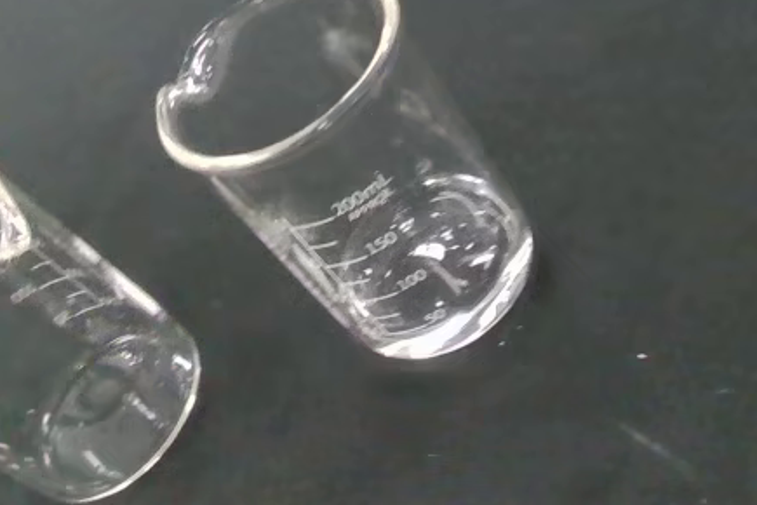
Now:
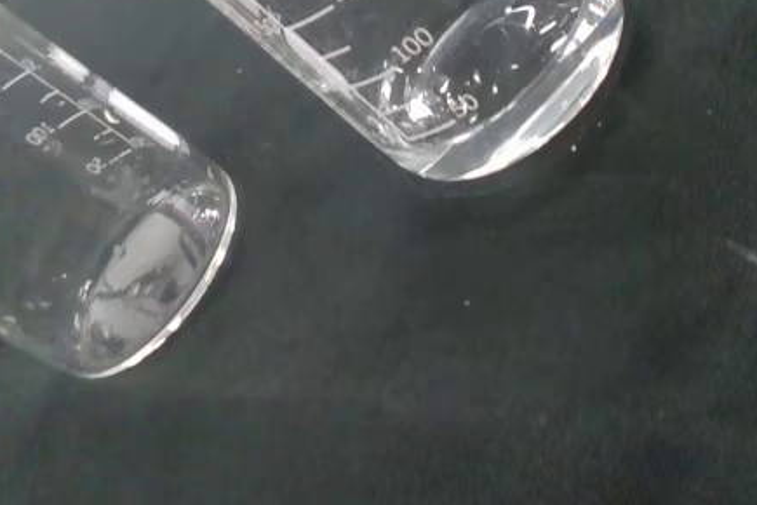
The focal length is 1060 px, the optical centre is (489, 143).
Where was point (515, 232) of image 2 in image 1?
[462, 404]
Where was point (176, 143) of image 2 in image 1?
[156, 310]
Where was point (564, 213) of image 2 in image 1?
[500, 393]
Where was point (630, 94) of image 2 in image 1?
[541, 307]
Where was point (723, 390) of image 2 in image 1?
out of view
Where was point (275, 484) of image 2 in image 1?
out of view
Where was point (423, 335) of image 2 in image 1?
[396, 478]
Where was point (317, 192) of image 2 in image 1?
[278, 354]
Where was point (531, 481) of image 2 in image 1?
out of view
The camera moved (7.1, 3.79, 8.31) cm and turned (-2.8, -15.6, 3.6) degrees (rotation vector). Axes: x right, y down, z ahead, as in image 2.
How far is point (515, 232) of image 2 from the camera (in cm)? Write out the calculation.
Same point in image 1: (462, 404)
Lens distortion: small
Without the rotation = (462, 404) rotated by (2.8, 15.6, -3.6) degrees = (770, 349)
Shift in x = 770 - 515 = 255 px
Pixels from centre = 770 - 489 = 281 px
Depth = (focal length × move right - pixels from centre × move ahead) / shift = (1060 × 7.1 - 281 × 8.31) / 255 = (7526 - 2335.11) / 255 = 5190.89 / 255 = 20.4 cm
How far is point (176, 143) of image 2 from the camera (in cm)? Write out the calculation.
Same point in image 1: (156, 310)
Lens distortion: small
Without the rotation = (156, 310) rotated by (2.8, 15.6, -3.6) degrees = (465, 262)
Shift in x = 465 - 176 = 289 px
Pixels from centre = 465 - 489 = -24 px
Depth = (focal length × move right - pixels from centre × move ahead) / shift = (1060 × 7.1 - (-24) × 8.31) / 289 = (7526 - (-199.44)) / 289 = 7725.44 / 289 = 26.7 cm
